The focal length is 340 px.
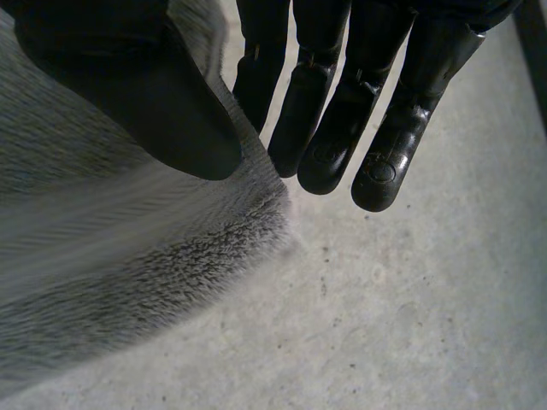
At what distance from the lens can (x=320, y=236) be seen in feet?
2.114

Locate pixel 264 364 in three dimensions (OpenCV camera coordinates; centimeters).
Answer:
(-1.0, 27.6, 57.1)

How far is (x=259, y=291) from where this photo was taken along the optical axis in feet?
1.919

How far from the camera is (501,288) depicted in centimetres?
81.0

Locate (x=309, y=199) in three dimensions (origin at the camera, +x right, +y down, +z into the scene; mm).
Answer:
(75, -5, 649)

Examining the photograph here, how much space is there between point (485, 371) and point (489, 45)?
81.2cm

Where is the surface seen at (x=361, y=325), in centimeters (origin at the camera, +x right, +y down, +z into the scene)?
(17.9, 24.0, 65.6)

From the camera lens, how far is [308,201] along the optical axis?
2.119 feet

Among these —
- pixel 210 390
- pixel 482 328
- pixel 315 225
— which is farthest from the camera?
pixel 482 328

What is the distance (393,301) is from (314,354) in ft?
0.677

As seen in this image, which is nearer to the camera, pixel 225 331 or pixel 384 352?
pixel 225 331

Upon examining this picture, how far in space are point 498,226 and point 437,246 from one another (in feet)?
0.705

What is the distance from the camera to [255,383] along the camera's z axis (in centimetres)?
56.0

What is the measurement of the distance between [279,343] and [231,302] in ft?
0.377

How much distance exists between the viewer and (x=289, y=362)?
0.589 metres

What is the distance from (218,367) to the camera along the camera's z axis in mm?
540

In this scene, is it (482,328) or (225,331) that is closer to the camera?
(225,331)

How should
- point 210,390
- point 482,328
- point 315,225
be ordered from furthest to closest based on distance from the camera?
1. point 482,328
2. point 315,225
3. point 210,390

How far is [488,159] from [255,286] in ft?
2.224

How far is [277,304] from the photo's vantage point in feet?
1.949

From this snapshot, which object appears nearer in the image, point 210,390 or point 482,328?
point 210,390

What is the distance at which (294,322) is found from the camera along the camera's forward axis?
603 mm

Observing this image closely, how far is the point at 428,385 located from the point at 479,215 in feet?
1.342
